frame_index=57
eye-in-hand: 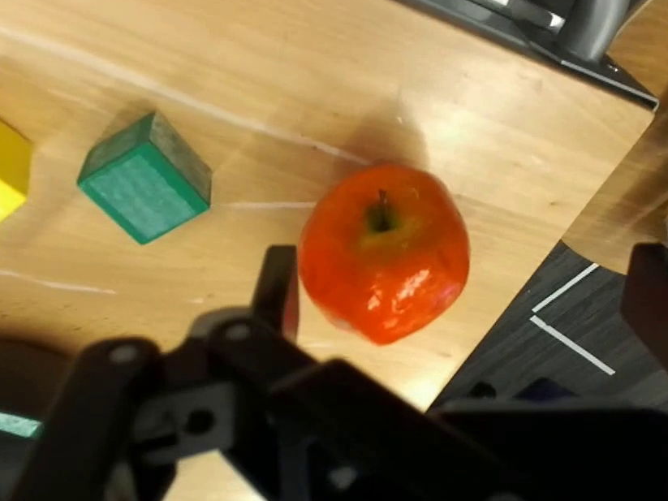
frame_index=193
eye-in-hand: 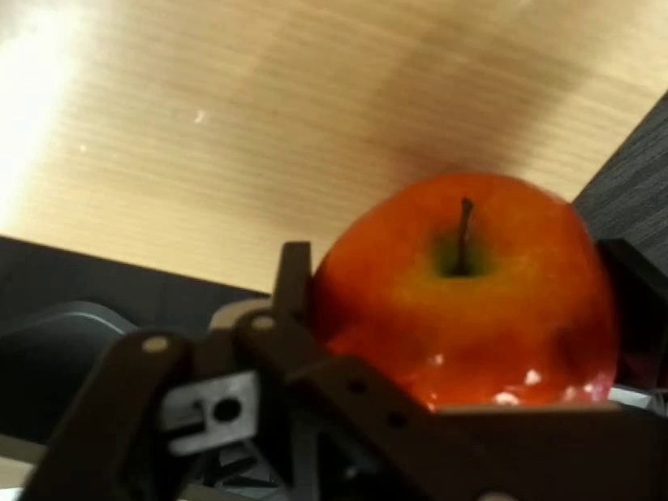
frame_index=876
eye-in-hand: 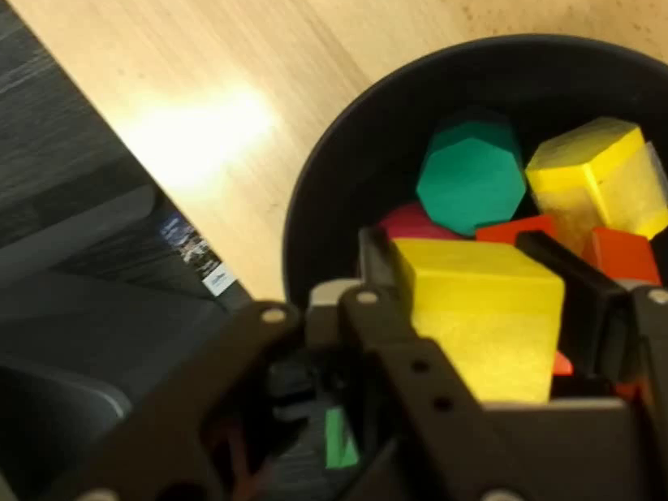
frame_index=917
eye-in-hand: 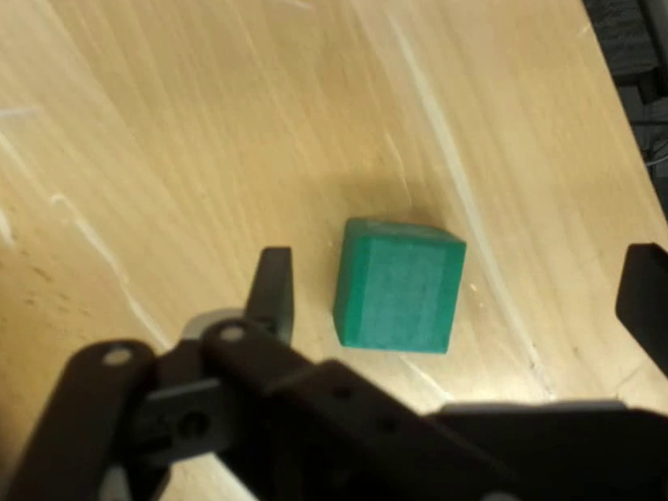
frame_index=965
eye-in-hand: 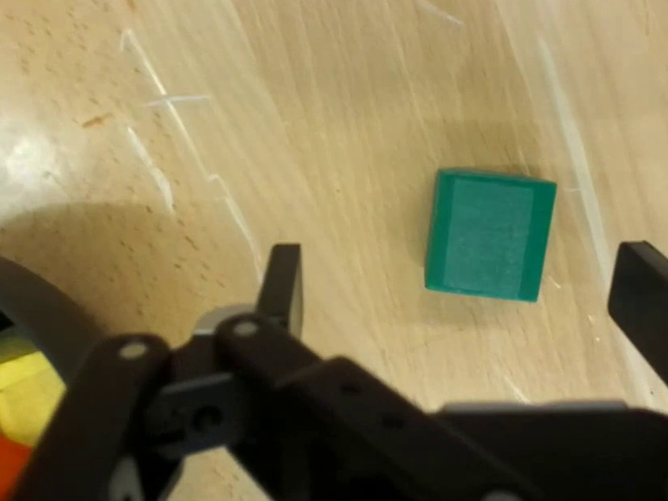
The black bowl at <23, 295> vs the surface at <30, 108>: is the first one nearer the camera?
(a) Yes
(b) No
a
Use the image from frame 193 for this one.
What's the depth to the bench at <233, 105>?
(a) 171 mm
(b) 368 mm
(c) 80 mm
a
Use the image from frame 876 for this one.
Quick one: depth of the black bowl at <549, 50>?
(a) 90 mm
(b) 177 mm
b
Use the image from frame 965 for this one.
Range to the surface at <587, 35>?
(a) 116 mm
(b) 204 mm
b
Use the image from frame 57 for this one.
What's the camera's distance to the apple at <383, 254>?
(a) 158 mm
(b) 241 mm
b
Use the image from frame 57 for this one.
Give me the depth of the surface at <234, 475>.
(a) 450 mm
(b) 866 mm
a
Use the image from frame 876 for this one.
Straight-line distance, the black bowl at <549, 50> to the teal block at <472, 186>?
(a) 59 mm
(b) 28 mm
a
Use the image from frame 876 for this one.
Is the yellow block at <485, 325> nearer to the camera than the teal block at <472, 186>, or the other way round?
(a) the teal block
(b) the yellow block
b
